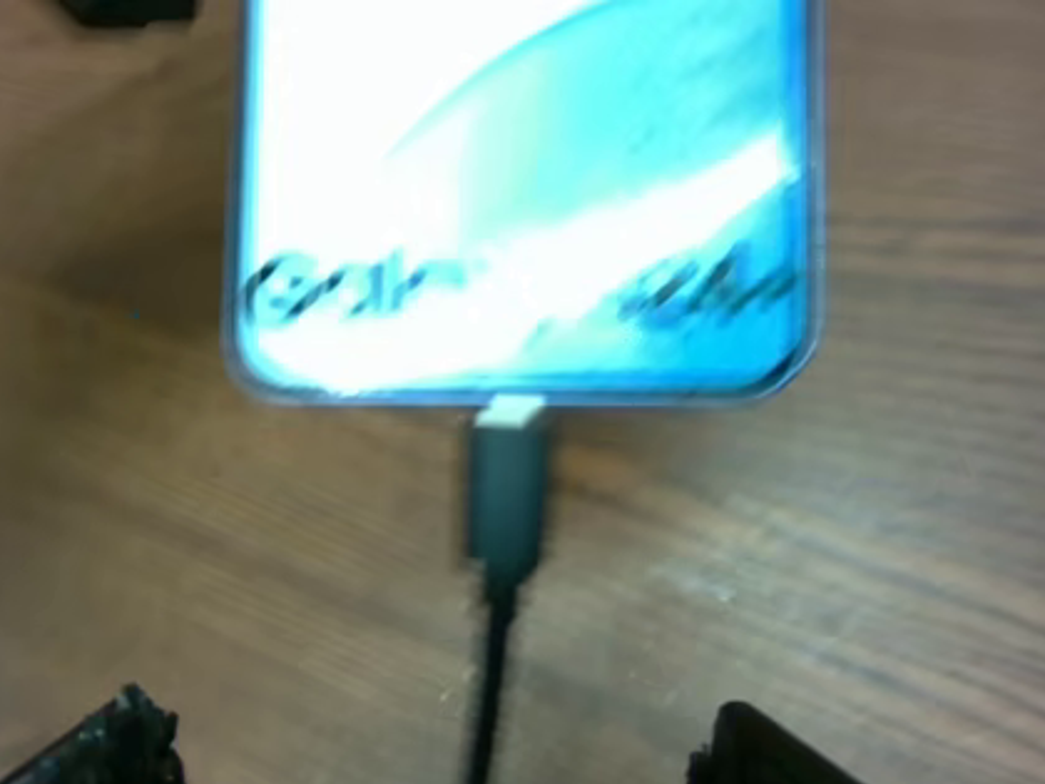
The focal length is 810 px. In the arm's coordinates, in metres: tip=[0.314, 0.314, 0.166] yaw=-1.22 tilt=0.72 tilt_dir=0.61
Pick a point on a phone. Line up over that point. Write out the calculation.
Phone: pixel (526, 190)
Spot straight below the gripper: (572, 693)
Error right in the picture ≈ 0.011 m (measured parallel to the ground, though from here the point appears left of the landing spot)
Error up in the picture ≈ 0.066 m
Picture right, in the arm's axes = (cos(yaw), sin(yaw)) = (cos(-1.22), sin(-1.22)) = (0.344, -0.939)
Picture up, in the arm's axes = (-sin(yaw), cos(yaw)) = (0.939, 0.344)
Move = error right × picture right + error up × picture up = 0.011 × (0.344, -0.939) + 0.066 × (0.939, 0.344) = (0.066, 0.012) m
Target = tip + move = (0.314, 0.314) + (0.066, 0.012) = (0.380, 0.326) m
Distance to move = √(0.066² + 0.012²) = 0.067 m
Lined up already (within 0.02 m)? 0.067 ≥ 0.02, so no
